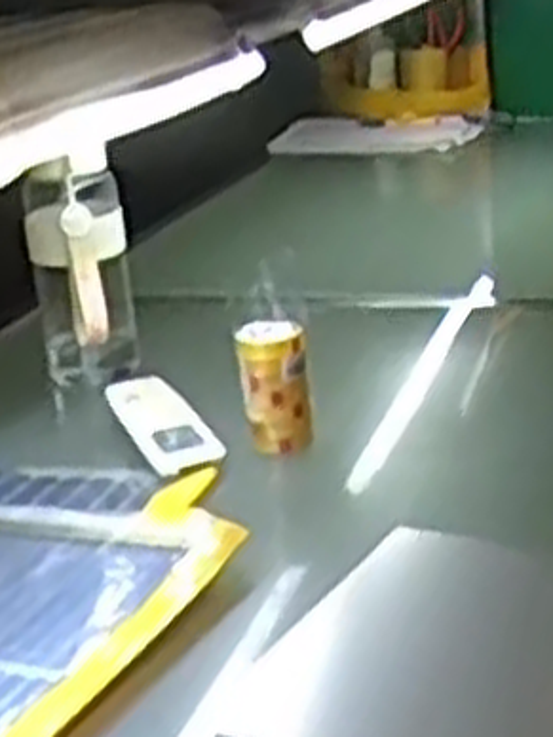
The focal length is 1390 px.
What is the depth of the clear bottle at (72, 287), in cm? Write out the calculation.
Opposite edges: (64, 157), (97, 385)
True span ~ 20.3 cm
Span in pixels = sqrt((97 - 64)**2 + (385 - 157)**2) = 230 px
Distance = focal length * true span / span in pixels = 1390 * 20.3 / 230 = 122.7 cm
